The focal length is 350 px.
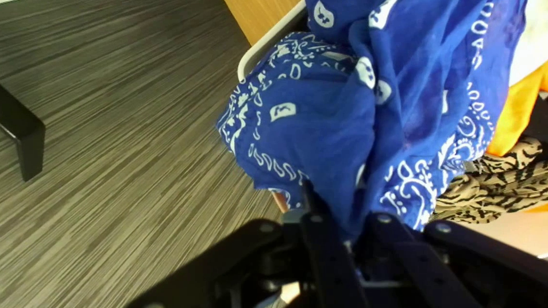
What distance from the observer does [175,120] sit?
1.708 ft

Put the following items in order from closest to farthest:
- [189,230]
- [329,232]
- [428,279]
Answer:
1. [428,279]
2. [329,232]
3. [189,230]

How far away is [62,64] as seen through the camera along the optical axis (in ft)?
1.424

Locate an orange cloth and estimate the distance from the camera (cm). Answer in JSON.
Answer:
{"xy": [518, 113], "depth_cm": 34.6}

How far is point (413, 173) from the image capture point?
15.7 centimetres

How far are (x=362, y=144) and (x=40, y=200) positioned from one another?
345 mm

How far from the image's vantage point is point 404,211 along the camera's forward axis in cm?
15.5

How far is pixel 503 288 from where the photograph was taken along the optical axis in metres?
0.104

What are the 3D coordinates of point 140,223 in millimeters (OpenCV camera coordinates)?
(-158, 83, 416)

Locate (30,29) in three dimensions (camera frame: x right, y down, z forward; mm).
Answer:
(-297, -153, 426)

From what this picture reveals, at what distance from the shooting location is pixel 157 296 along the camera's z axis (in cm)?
8.7

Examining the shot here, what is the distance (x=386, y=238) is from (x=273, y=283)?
0.134ft

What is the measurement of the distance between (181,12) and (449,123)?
58.8cm

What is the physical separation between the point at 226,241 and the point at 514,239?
17.79 inches

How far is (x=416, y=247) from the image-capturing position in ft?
0.341

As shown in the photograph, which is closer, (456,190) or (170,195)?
(456,190)

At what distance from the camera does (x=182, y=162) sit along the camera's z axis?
49.6 centimetres
